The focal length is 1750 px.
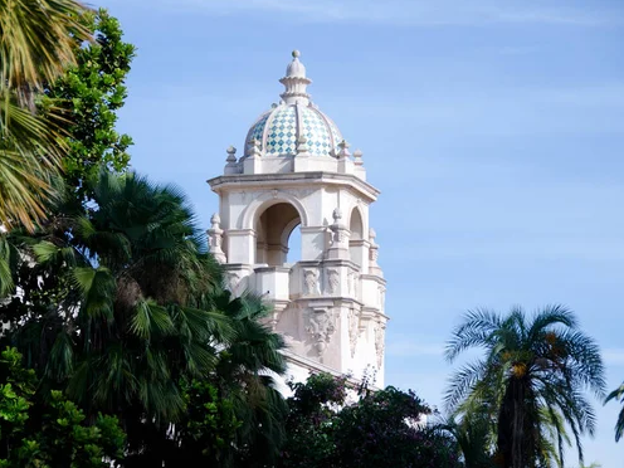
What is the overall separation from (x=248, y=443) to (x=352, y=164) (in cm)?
2633

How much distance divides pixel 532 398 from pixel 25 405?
1199cm

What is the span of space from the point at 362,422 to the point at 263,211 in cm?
2540

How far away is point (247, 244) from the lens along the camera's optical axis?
188 feet

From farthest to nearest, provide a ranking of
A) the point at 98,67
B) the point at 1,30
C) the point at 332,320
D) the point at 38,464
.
the point at 332,320, the point at 98,67, the point at 38,464, the point at 1,30

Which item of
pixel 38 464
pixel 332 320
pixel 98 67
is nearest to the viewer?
pixel 38 464

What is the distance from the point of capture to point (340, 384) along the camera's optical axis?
3641 cm

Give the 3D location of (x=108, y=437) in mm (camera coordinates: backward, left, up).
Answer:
(-27729, 3222, -3222)

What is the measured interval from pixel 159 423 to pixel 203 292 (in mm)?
2610

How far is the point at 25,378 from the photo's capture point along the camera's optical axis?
27882mm

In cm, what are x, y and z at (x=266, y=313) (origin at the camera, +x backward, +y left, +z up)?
(-3506, 92, -160)

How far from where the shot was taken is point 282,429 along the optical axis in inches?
1297

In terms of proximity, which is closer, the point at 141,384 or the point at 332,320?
the point at 141,384

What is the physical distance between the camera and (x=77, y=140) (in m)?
34.2

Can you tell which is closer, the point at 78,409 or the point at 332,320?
the point at 78,409

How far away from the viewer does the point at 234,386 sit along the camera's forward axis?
31.6 m

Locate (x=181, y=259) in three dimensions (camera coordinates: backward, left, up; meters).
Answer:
(-30.10, 2.24, -0.44)

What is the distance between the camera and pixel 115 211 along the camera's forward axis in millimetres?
30118

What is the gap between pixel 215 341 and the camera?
32.0m

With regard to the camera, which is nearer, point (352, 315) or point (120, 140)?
point (120, 140)

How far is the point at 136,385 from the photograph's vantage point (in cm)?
2876

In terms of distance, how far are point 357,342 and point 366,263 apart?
3.52 metres

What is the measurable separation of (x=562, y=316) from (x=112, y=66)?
10.5 m
